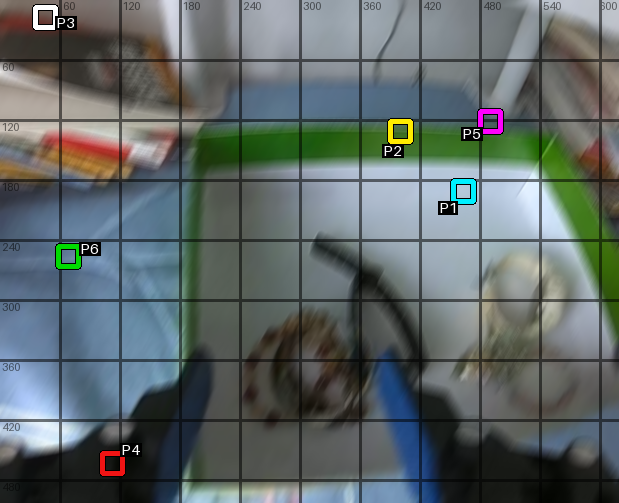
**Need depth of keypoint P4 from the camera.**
6.1 centimeters

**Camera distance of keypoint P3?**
28.0 centimeters

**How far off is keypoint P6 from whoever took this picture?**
26.2 centimeters

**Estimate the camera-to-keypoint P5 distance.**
39.4 centimeters

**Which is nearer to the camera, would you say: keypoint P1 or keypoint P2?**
Keypoint P2

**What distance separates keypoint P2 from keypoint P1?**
9.2 centimeters

